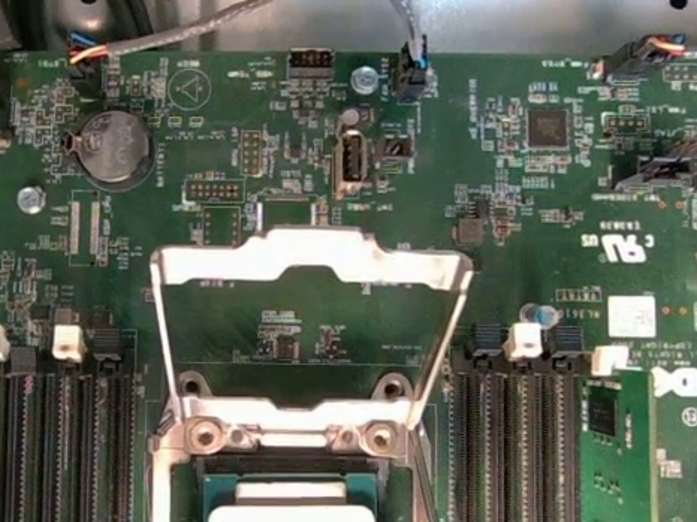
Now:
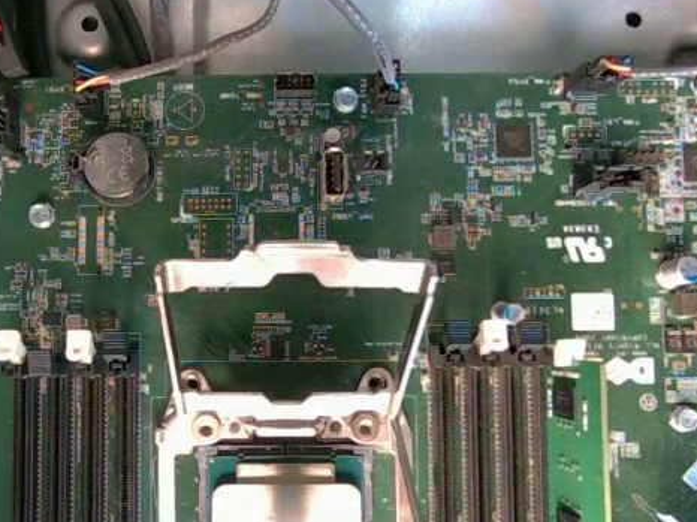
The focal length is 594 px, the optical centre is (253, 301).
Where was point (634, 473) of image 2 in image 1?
[675, 494]
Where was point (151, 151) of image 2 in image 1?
[152, 132]
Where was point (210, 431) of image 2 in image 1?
[210, 439]
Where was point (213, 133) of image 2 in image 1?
[219, 114]
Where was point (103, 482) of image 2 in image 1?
[92, 492]
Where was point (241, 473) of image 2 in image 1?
[241, 493]
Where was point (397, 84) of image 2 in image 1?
[423, 61]
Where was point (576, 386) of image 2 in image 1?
[618, 398]
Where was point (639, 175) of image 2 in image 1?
[687, 167]
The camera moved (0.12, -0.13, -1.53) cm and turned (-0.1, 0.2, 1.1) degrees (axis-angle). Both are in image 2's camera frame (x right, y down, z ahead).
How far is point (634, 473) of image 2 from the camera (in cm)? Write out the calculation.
In image 1: (675, 494)
Lens distortion: small
With the camera's turn undone = (675, 494) rotated by (0.1, -0.2, -1.1) degrees = (675, 484)
Shift in x = 675 - 634 = 41 px
Pixels from centre = 675 - 253 = 422 px
Depth = (focal length × move right - pixels from centre × move ahead) / shift = (594 × 0.12 - 422 × (-1.53)) / 41 = (71.28 - (-645.66)) / 41 = 716.94 / 41 = 17.5 cm
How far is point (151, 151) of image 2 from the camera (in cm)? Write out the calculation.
In image 1: (152, 132)
Lens distortion: small
With the camera's turn undone = (152, 132) rotated by (0.1, -0.2, -1.1) degrees = (147, 133)
Shift in y = 133 - 151 = -18 px
Pixels from centre = 133 - 301 = -168 px
Depth = (focal length × move down - pixels from centre × move ahead) / shift = (594 × (-0.13) - (-168) × (-1.53)) / (-18) = (-77.22 - 257.04) / (-18) = -334.26 / (-18) = 18.6 cm
